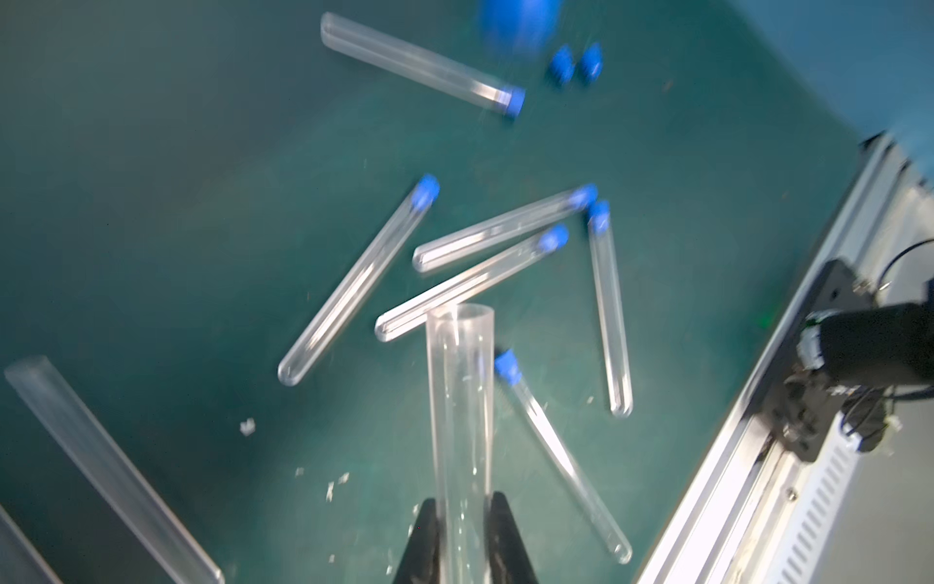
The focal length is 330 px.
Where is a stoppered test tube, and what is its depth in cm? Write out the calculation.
Position in the image: (355, 286)
Edge pixels: (282, 382), (436, 179)
Size in pixels = √((436 − 282)² + (382 − 179)²) = 255 px
Physical size ≈ 16.3 cm
Depth = focal length × physical size / size in pixels = 330 × 16.3 / 255 = 21.1 cm
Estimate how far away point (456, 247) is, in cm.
24.0
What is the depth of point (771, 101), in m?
0.36
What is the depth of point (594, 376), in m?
0.25
